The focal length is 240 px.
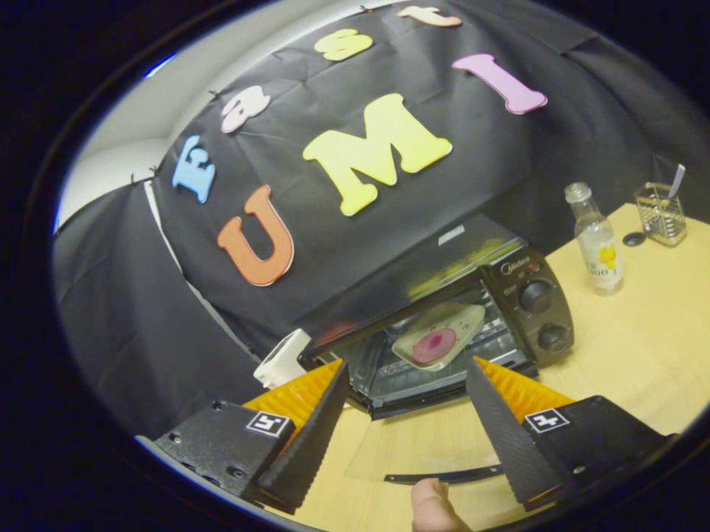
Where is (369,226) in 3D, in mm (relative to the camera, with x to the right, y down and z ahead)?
(36, -117, 611)

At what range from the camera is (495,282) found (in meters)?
0.20

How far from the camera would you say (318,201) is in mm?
639

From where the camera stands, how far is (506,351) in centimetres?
25.1

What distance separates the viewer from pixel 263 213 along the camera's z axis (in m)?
0.70

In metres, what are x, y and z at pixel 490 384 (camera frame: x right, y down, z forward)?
(0.065, 0.069, 0.091)

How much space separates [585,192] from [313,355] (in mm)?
460

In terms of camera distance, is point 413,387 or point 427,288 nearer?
point 427,288

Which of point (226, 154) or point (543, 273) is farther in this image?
point (226, 154)

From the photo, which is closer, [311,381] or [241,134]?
[311,381]

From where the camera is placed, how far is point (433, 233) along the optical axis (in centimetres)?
56.6

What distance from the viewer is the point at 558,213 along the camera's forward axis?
439mm

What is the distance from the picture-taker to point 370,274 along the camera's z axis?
0.65 metres

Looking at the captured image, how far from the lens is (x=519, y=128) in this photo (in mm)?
404

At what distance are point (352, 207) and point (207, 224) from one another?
1.814 feet

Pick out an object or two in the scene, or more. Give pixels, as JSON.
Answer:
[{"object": "open oven", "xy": [445, 310]}]

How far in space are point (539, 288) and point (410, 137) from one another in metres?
0.53

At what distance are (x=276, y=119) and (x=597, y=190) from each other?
1.01 metres
